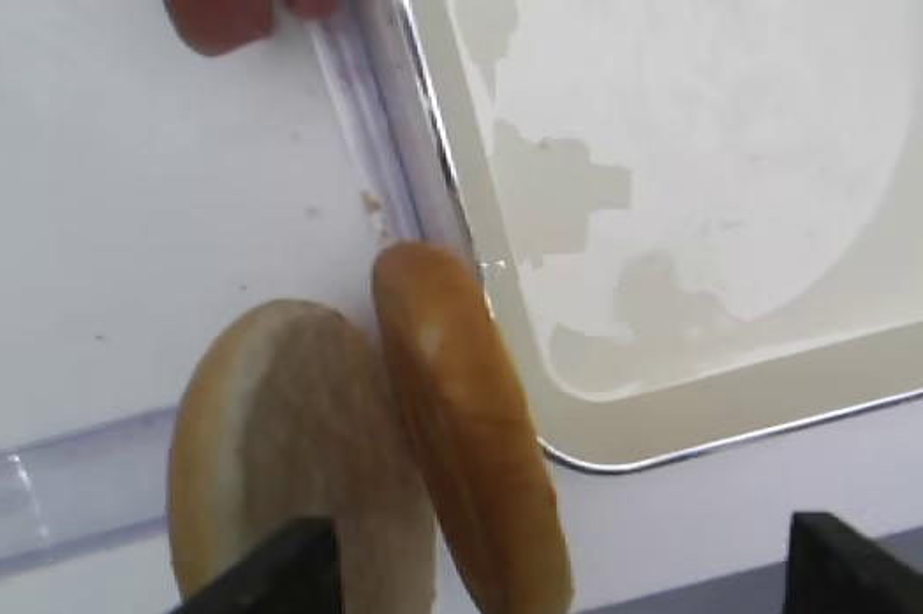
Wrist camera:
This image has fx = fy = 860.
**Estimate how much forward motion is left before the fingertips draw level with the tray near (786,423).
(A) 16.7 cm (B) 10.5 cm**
B

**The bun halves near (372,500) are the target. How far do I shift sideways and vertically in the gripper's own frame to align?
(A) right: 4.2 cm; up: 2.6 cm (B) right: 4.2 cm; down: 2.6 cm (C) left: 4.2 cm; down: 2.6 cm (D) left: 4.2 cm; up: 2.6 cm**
C

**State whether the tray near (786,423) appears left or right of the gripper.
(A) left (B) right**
B

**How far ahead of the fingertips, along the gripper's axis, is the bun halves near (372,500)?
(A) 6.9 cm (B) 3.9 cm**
A

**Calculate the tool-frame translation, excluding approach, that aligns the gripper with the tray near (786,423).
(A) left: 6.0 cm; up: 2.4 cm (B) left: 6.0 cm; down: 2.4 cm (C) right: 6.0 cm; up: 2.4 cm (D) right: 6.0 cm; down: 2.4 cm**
D

